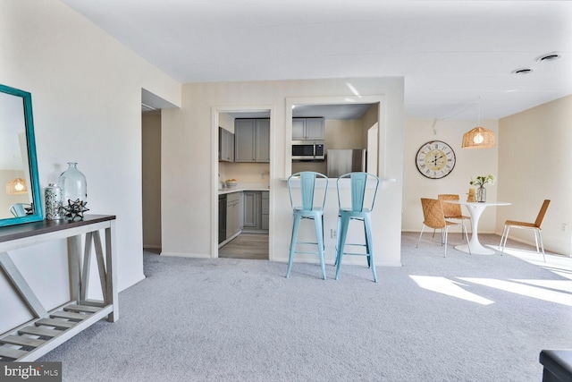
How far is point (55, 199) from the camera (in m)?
1.785
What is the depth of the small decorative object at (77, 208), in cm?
185.4
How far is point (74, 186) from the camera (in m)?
1.951
